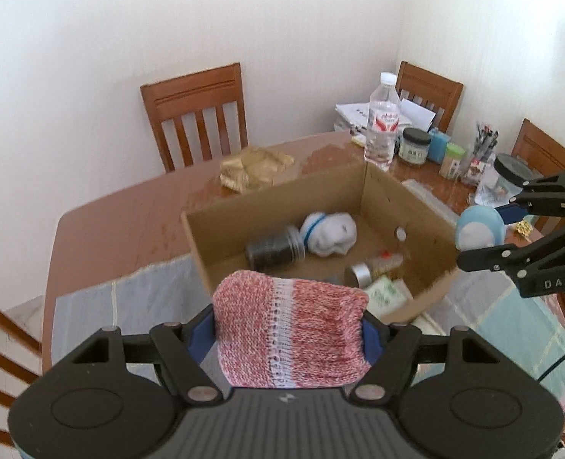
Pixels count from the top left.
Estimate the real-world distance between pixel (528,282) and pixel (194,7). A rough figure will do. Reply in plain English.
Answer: About 45 inches.
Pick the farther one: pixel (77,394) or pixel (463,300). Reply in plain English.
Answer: That's pixel (463,300).
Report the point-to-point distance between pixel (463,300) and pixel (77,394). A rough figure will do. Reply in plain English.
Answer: Close to 17 inches.
